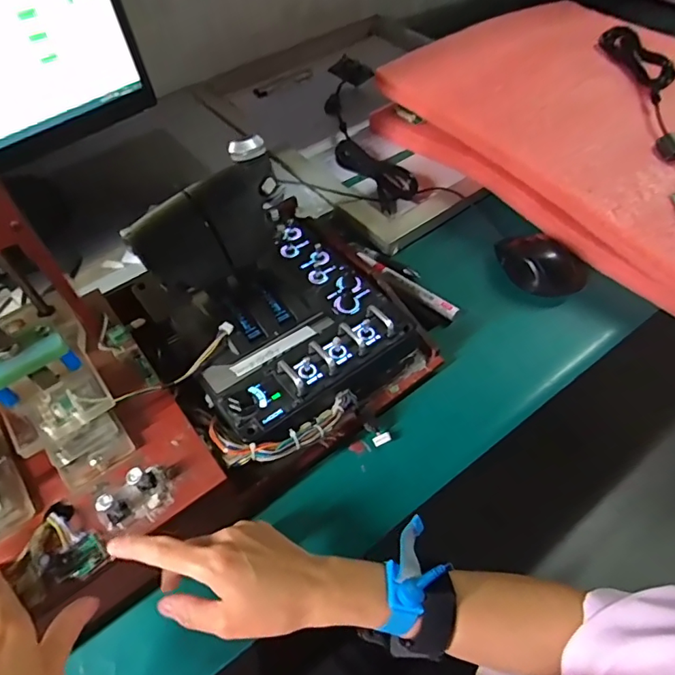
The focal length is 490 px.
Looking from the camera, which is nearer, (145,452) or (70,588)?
(70,588)

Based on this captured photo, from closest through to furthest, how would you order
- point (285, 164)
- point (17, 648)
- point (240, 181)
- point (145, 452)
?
point (17, 648)
point (145, 452)
point (240, 181)
point (285, 164)

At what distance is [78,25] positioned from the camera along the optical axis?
0.58 metres

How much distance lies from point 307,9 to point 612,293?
73.0 cm

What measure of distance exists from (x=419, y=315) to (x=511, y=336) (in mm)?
102

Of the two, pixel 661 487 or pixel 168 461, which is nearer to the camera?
pixel 168 461

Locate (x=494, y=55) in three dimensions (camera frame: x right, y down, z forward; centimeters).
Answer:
(20.9, -37.3, 65.7)

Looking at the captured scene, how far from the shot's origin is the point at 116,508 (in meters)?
0.34

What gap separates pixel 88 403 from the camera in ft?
1.17

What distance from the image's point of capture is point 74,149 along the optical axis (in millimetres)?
778

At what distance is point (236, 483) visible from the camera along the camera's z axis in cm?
40.3

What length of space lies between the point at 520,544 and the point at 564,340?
1.26 m

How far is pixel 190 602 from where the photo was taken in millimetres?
298

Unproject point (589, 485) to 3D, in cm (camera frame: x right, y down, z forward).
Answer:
(73.6, 43.4, 137.9)

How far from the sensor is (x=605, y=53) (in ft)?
2.29

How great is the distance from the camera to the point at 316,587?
30.0 centimetres

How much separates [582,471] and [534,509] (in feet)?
0.69

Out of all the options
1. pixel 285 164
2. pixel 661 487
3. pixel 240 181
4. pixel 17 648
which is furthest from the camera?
pixel 661 487

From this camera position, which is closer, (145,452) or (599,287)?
(145,452)

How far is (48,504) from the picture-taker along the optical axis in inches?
13.76

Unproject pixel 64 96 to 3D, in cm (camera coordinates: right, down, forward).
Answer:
(-32.9, -29.0, 61.2)

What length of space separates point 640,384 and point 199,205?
59.63 inches

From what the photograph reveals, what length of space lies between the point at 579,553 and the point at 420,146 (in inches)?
53.83
